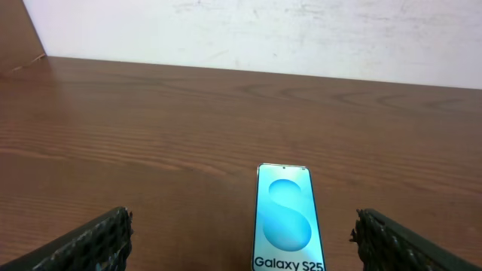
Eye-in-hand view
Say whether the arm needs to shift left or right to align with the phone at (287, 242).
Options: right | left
right

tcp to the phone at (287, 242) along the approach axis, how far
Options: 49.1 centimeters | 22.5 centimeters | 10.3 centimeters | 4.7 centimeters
10.3 centimeters

